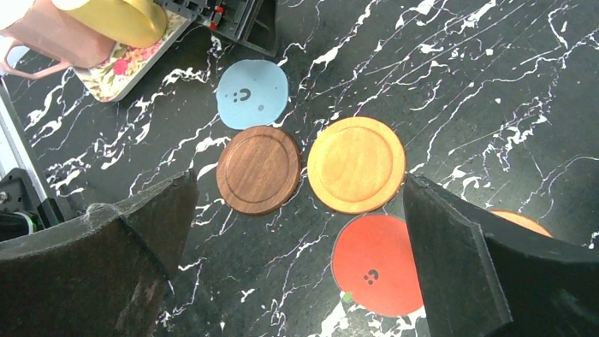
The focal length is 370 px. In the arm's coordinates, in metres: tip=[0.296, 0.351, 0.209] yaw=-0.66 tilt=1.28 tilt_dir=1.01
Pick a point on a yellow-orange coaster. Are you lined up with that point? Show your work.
Yellow-orange coaster: at (357, 159)
Where the gripper would land if lowered straight down: (376, 236)
Gap right in the image ≈ -0.012 m
Gap up in the image ≈ 0.067 m
Image right, in the arm's axes = (cos(yaw), sin(yaw)) = (cos(-0.66), sin(-0.66)) = (0.790, -0.613)
Image up, in the arm's axes = (-sin(yaw), cos(yaw)) = (0.613, 0.790)
Move = gap right × image right + gap up × image up = -0.012 × (0.790, -0.613) + 0.067 × (0.613, 0.790) = (0.032, 0.060) m
Target = tip + move = (0.296, 0.351) + (0.032, 0.060) = (0.328, 0.411) m
Distance to move = √(0.032² + 0.060²) = 0.068 m
Lined up (within 0.02 m)? 0.068 ≥ 0.02, so no
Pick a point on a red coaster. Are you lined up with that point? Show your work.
Red coaster: at (372, 265)
Where the gripper would land if lowered straight down: (376, 236)
Gap right in the image ≈ -0.005 m
Gap up in the image ≈ -0.024 m
Image right, in the arm's axes = (cos(yaw), sin(yaw)) = (cos(-0.66), sin(-0.66)) = (0.790, -0.613)
Image up, in the arm's axes = (-sin(yaw), cos(yaw)) = (0.613, 0.790)
Move = gap right × image right + gap up × image up = -0.005 × (0.790, -0.613) + (-0.024) × (0.613, 0.790) = (-0.019, -0.016) m
Target = tip + move = (0.296, 0.351) + (-0.019, -0.016) = (0.277, 0.335) m
Distance to move = √((-0.019)² + (-0.016)²) = 0.025 m
Lined up (within 0.02 m)? 0.025 ≥ 0.02, so no
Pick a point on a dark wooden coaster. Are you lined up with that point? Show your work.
Dark wooden coaster: at (258, 163)
Where the gripper would land if lowered straight down: (376, 236)
Gap right in the image ≈ -0.110 m
Gap up in the image ≈ 0.074 m
Image right, in the arm's axes = (cos(yaw), sin(yaw)) = (cos(-0.66), sin(-0.66)) = (0.790, -0.613)
Image up, in the arm's axes = (-sin(yaw), cos(yaw)) = (0.613, 0.790)
Move = gap right × image right + gap up × image up = -0.110 × (0.790, -0.613) + 0.074 × (0.613, 0.790) = (-0.042, 0.126) m
Target = tip + move = (0.296, 0.351) + (-0.042, 0.126) = (0.254, 0.477) m
Distance to move = √((-0.042)² + 0.126²) = 0.133 m
Lined up (within 0.02 m)? 0.133 ≥ 0.02, so no
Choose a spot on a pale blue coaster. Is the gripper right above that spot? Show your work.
Pale blue coaster: at (251, 94)
Where the gripper would land if lowered straight down: (376, 236)
Gap right in the image ≈ -0.123 m
Gap up in the image ≈ 0.155 m
Image right, in the arm's axes = (cos(yaw), sin(yaw)) = (cos(-0.66), sin(-0.66)) = (0.790, -0.613)
Image up, in the arm's axes = (-sin(yaw), cos(yaw)) = (0.613, 0.790)
Move = gap right × image right + gap up × image up = -0.123 × (0.790, -0.613) + 0.155 × (0.613, 0.790) = (-0.002, 0.198) m
Target = tip + move = (0.296, 0.351) + (-0.002, 0.198) = (0.294, 0.549) m
Distance to move = √((-0.002)² + 0.198²) = 0.198 m
Lined up (within 0.02 m)? 0.198 ≥ 0.02, so no
